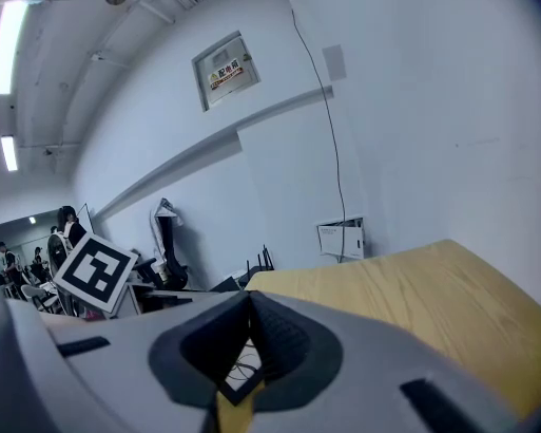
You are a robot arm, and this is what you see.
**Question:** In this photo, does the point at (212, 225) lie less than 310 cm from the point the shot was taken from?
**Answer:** Yes.

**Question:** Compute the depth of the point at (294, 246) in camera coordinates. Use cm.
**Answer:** Roughly 106.5 cm from the viewpoint.

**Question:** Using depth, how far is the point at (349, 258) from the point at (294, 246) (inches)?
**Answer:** It comes to 13.8 in.

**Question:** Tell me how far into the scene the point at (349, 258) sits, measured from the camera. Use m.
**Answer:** It's 0.890 m away.

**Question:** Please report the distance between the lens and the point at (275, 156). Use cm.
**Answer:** Roughly 96.0 cm from the viewpoint.

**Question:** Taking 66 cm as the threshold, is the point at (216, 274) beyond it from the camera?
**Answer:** Yes.

